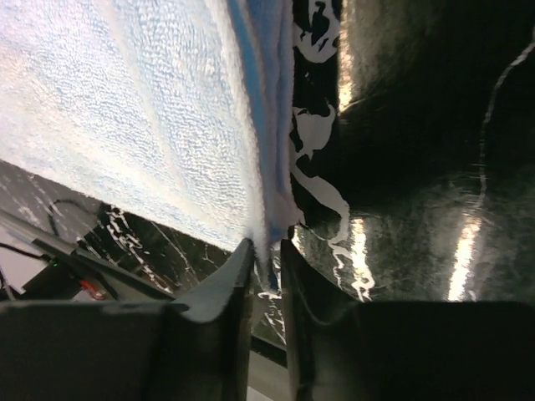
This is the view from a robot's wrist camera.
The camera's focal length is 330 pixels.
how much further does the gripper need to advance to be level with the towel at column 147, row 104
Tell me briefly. The towel is 35 millimeters ahead.
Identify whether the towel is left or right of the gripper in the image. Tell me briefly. I'd say left.
